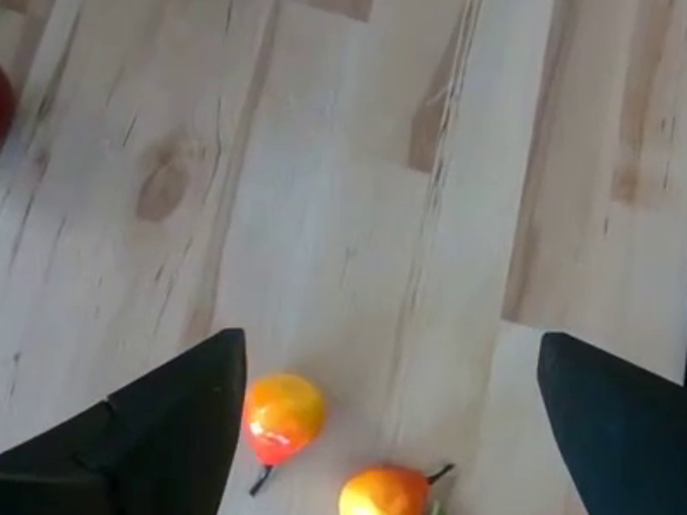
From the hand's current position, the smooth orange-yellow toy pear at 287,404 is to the left.
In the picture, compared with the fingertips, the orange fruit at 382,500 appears lower.
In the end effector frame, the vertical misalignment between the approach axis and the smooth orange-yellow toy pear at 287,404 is 0.06 meters down.
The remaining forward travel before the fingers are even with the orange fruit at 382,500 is 0.07 meters.
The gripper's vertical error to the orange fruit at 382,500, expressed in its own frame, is 0.10 meters down.
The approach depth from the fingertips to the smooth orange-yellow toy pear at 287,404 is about 0.08 meters.
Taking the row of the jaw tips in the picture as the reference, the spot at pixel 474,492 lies below it.
